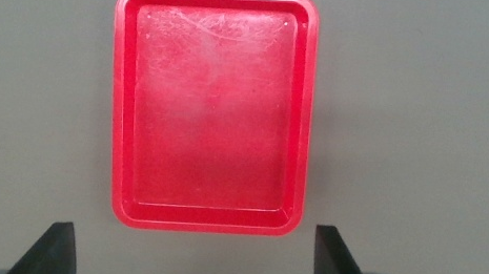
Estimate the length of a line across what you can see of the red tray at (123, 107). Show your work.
Physical span ~ 26.7 cm
Edges: (113, 105), (311, 115)
Span in pixels = sqrt((311 - 113)**2 + (115 - 105)**2) = 198 px
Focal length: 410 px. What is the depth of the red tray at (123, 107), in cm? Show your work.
Depth = focal length * physical span / span in pixels = 410 * 26.7 / 198 = 55.3 cm
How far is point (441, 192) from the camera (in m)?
0.585
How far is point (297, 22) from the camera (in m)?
0.554
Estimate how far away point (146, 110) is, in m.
0.573
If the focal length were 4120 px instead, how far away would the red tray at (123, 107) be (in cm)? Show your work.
Depth = focal length * physical span / span in pixels = 4120 * 26.7 / 198 = 555.6 cm
